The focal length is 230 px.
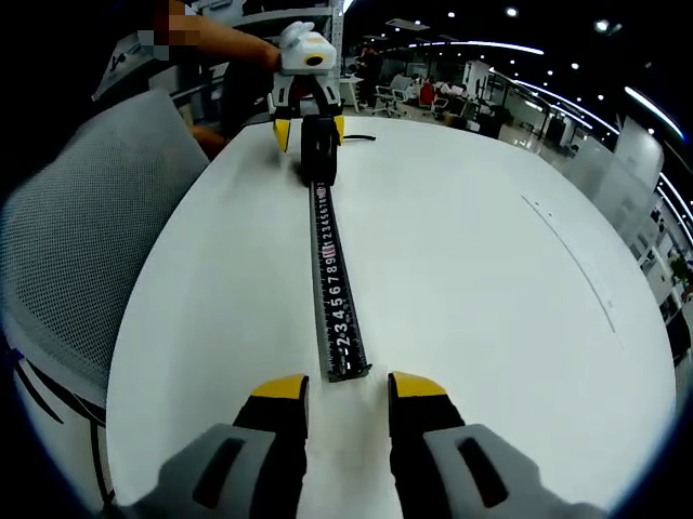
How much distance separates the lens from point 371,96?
3.50m

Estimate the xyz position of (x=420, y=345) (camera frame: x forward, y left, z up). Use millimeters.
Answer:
(150, -49, -56)

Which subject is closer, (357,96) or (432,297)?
(432,297)

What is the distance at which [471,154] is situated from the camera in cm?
44.1

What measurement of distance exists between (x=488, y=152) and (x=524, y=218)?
326 millimetres

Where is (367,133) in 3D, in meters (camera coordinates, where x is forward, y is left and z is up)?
(0.453, -0.037, 0.299)

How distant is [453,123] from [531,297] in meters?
4.61

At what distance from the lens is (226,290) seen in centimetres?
16.9

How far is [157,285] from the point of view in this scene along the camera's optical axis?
0.16m

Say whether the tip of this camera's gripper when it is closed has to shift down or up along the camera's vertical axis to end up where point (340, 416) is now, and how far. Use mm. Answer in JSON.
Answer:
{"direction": "down", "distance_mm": 29}

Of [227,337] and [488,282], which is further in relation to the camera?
[488,282]

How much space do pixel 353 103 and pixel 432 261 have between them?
441.7 cm

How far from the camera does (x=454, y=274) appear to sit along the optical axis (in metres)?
0.20

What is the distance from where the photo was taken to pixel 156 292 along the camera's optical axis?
15.9cm

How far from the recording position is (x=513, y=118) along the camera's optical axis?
3.57m

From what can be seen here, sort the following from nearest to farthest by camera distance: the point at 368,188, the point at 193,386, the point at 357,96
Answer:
the point at 193,386
the point at 368,188
the point at 357,96

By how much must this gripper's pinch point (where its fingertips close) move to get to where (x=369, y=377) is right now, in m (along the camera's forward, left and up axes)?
(0.009, -0.008, -0.010)

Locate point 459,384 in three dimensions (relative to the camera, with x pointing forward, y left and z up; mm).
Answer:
(130, -75, -81)

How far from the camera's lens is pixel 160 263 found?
182mm

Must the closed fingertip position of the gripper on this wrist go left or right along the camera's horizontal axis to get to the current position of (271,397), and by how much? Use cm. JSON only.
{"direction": "left", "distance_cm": 3.7}

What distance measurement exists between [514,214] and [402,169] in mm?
192

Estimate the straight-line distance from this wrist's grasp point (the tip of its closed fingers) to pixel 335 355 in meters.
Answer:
0.02

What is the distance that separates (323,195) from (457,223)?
159mm

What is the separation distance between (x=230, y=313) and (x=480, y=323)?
0.652ft

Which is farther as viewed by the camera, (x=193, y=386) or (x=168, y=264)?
(x=168, y=264)

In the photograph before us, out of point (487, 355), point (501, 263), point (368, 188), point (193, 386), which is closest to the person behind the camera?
point (193, 386)

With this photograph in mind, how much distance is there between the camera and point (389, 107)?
3534 millimetres
